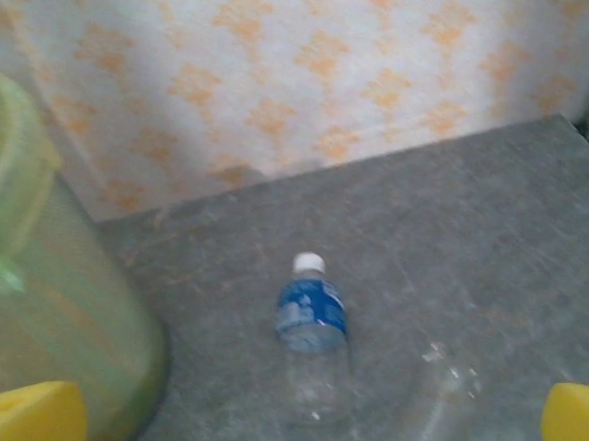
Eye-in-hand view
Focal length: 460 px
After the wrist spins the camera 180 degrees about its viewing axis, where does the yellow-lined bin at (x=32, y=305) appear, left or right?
right
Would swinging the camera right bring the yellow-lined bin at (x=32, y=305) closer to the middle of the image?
no
